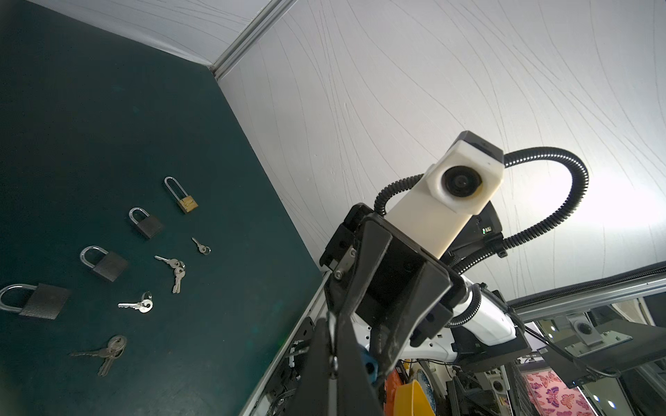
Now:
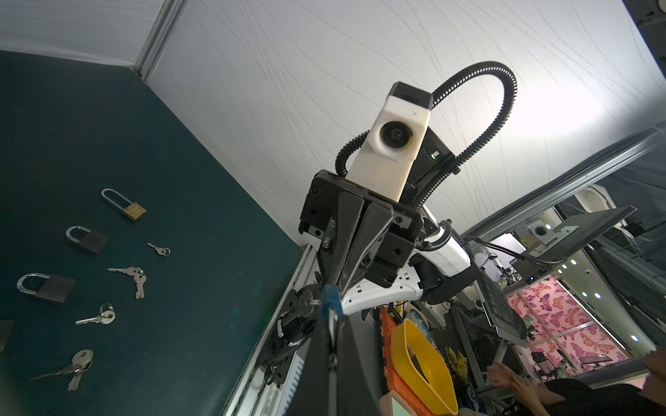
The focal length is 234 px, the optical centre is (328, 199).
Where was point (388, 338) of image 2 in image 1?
[391, 395]
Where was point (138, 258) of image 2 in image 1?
[181, 251]
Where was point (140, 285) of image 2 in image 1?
[179, 279]
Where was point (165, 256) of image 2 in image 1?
[205, 254]
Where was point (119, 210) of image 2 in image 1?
[175, 200]
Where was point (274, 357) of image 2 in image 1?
[282, 388]
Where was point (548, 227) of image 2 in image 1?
[592, 326]
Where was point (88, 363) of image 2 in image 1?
[120, 350]
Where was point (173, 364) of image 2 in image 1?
[191, 370]
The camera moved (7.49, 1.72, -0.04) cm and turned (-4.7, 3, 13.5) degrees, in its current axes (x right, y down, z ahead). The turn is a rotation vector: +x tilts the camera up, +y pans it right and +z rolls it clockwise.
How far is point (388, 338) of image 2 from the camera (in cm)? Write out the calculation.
Same point in image 1: (391, 395)
Lens distortion: small, but non-square pixels can throw off triangulation
Estimated depth ≈ 74.8 cm
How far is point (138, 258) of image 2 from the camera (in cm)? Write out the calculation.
Same point in image 1: (181, 251)
Lens distortion: small
With the camera's turn undone = (181, 251) rotated by (4.7, -3, -13.5) degrees = (181, 267)
Disparity in x = 181 − 138 = 43 px
Pixels from centre = 181 − 328 = -147 px
Depth = (focal length × move right − pixels from centre × move ahead) / disparity = (234 × 7.49 − (-147) × (-0.04)) / 43 = (1752.66 − 5.88) / 43 = 1746.78 / 43 = 40.6 cm
